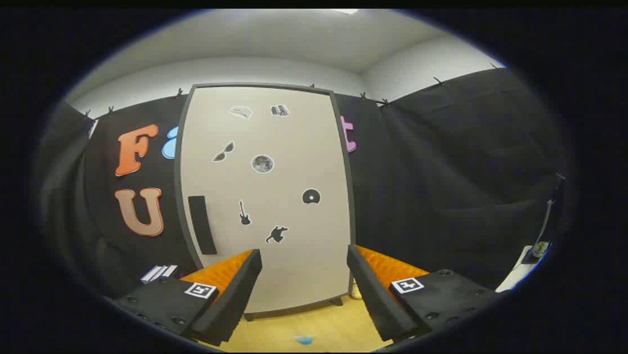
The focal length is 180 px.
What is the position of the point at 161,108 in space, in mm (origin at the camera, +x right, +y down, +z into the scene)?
(-847, -471, 701)

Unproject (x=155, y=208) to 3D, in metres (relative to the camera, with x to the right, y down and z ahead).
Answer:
(-0.701, 0.145, 0.576)

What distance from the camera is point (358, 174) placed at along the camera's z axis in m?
1.09

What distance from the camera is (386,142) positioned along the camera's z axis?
1.25m

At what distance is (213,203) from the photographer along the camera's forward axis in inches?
11.83

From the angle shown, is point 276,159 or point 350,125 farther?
point 350,125

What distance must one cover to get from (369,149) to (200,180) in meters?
1.07

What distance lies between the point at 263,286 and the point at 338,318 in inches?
12.84

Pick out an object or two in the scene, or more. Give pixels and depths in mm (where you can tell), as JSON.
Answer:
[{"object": "tall pale cabinet", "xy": [266, 198], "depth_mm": 346}, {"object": "dark vertical handle", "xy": [202, 225], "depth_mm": 268}, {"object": "wooden tabletop", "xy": [325, 327]}]

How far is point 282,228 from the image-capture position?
1.149 feet

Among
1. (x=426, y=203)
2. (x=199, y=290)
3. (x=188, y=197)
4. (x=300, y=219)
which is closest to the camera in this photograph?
(x=199, y=290)

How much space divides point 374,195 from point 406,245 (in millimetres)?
507

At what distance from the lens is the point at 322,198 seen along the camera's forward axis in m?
0.40

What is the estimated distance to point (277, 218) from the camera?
34.9 cm

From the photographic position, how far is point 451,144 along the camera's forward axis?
0.94 metres

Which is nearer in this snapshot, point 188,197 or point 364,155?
point 188,197

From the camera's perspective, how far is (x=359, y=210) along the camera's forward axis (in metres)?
1.04

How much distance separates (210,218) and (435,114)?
4.621 feet
